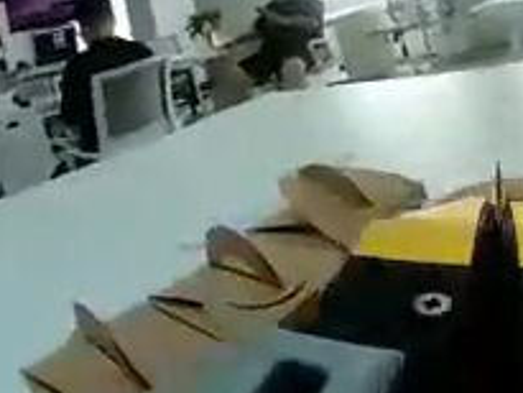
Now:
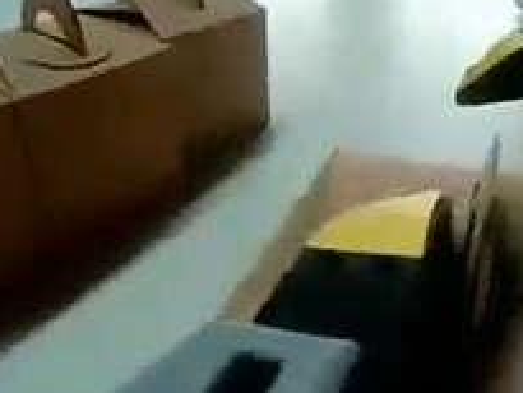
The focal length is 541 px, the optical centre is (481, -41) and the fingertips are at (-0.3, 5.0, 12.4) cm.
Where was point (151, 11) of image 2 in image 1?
[321, 220]
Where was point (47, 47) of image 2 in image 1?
[242, 285]
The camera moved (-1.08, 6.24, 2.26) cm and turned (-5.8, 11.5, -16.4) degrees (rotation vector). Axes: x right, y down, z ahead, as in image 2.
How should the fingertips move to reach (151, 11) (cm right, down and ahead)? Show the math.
Match in image 1: (321, 220)
Lens distortion: too large to triangulate
Estimated depth ≈ 25.7 cm
Right of the camera ≈ -18.2 cm
Down from the camera ≈ 2.9 cm
From the fingertips = (right, down, depth) - fingertips = (-18.2, 2.9, 25.7) - (-0.3, 5.0, 12.4) = (-17.9, -2.1, 13.3) cm
Is that point where the fingertips would close? no
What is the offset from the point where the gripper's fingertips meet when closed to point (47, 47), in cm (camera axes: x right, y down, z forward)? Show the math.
Match in image 1: (242, 285)
Lens distortion: too large to triangulate
Estimated depth ≈ 18.6 cm
Right of the camera ≈ -19.9 cm
Down from the camera ≈ 4.0 cm
From the fingertips = (right, down, depth) - fingertips = (-19.9, 4.0, 18.6) - (-0.3, 5.0, 12.4) = (-19.6, -1.0, 6.2) cm
Is that point where the fingertips would close? no
